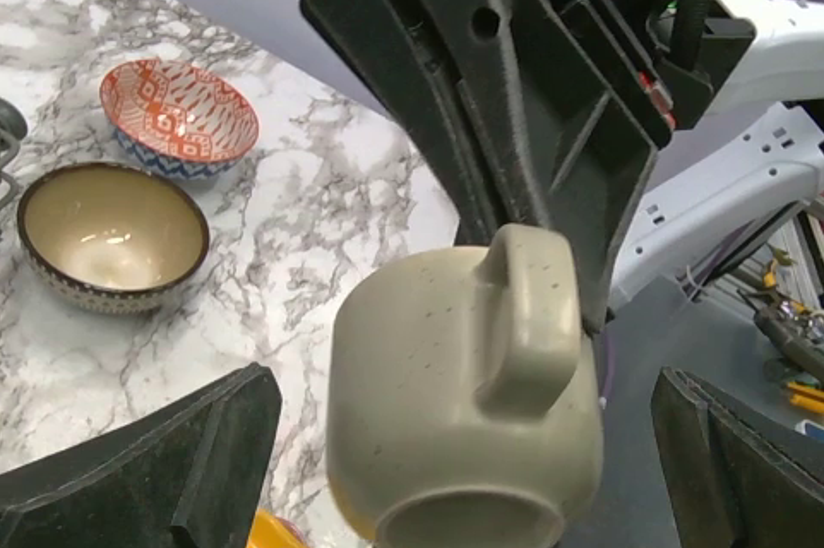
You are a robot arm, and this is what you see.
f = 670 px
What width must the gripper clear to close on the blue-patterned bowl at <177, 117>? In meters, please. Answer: 0.12
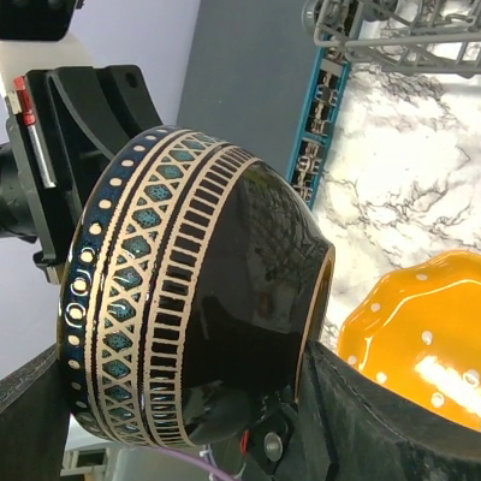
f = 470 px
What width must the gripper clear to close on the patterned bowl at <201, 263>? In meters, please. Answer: 0.08
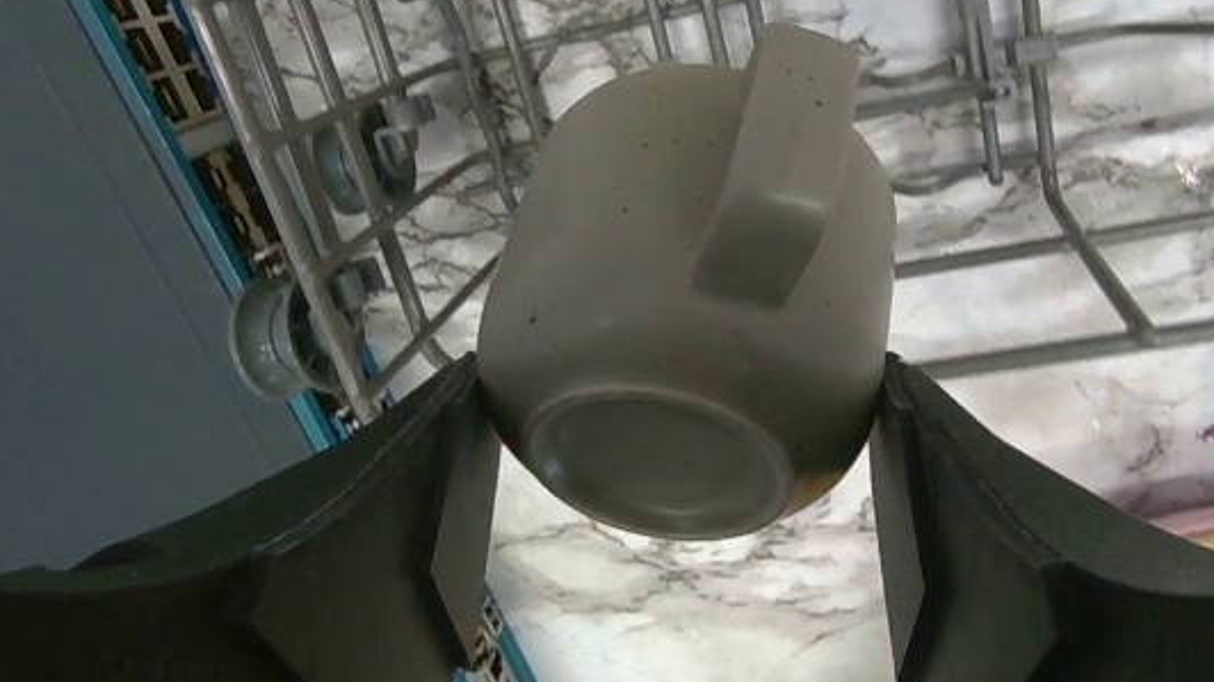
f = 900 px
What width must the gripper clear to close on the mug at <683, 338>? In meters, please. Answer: 0.06
